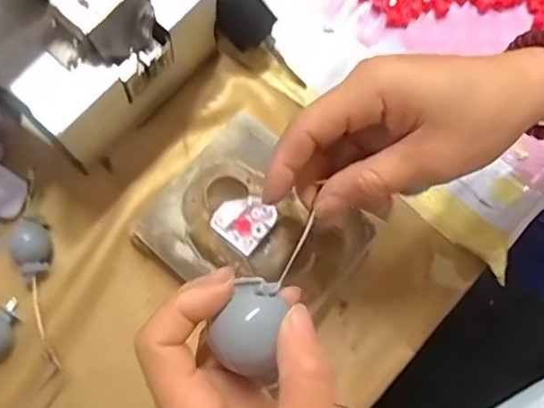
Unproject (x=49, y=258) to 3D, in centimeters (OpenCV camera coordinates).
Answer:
(-13.6, 3.3, 32.1)

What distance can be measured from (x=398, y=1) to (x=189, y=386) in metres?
0.307

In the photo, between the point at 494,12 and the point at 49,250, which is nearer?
the point at 49,250

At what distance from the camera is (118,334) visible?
0.325 metres

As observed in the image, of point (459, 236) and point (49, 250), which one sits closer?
point (49, 250)

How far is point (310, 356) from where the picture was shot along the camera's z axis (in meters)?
0.197

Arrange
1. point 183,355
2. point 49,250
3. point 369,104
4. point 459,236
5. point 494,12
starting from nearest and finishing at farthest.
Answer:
point 183,355
point 369,104
point 49,250
point 459,236
point 494,12

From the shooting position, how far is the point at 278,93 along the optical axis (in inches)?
14.42

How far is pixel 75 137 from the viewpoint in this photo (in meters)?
0.306

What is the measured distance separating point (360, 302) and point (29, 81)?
230mm

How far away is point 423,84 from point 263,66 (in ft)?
0.560

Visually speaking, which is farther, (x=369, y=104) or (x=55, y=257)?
(x=55, y=257)

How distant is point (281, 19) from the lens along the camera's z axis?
15.12 inches

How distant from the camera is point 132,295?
1.087 feet

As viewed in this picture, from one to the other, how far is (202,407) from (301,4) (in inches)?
11.48

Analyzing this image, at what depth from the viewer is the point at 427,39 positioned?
1.268 feet

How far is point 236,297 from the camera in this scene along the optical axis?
0.218 m

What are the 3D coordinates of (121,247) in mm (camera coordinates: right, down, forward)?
(-96, 28, 336)

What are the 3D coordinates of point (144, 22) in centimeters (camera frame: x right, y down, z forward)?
(-6.8, -9.6, 28.1)

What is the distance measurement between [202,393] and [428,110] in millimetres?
140

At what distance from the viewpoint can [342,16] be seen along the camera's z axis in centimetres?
38.6

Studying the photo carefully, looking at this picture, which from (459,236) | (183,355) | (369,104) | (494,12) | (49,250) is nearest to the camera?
(183,355)

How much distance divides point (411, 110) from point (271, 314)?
10.0 cm
